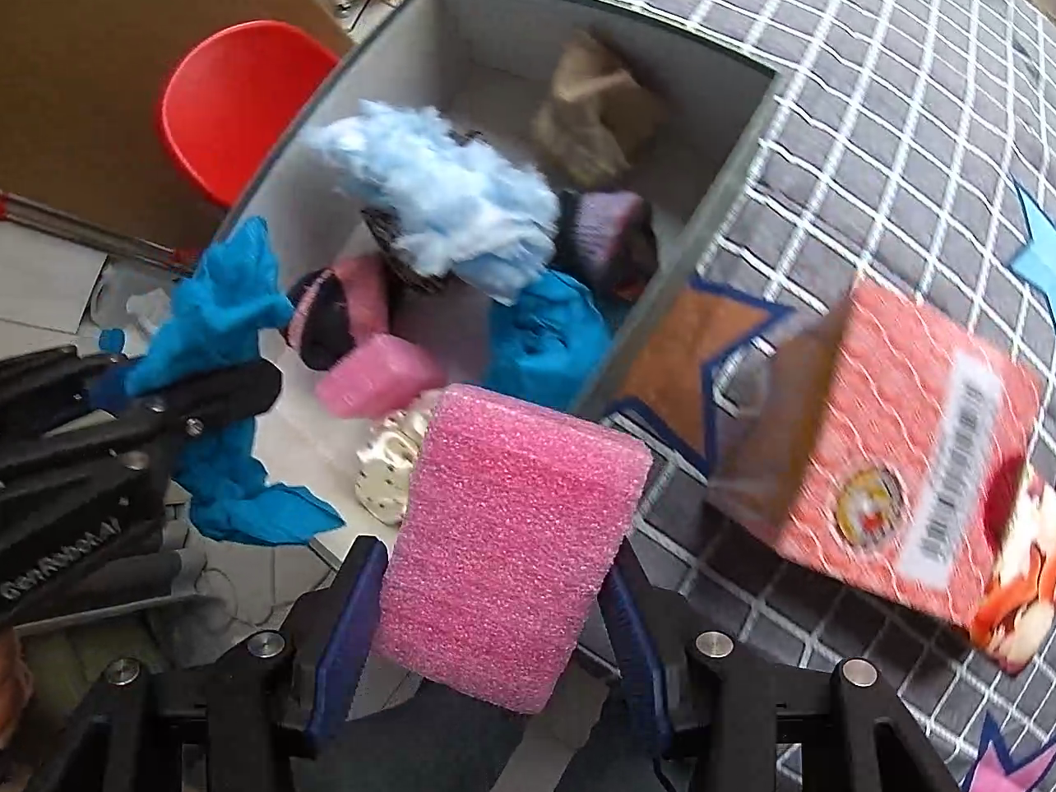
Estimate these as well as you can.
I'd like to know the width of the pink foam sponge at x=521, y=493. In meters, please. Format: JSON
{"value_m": 0.043}

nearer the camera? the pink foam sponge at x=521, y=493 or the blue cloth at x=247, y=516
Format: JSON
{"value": "pink foam sponge"}

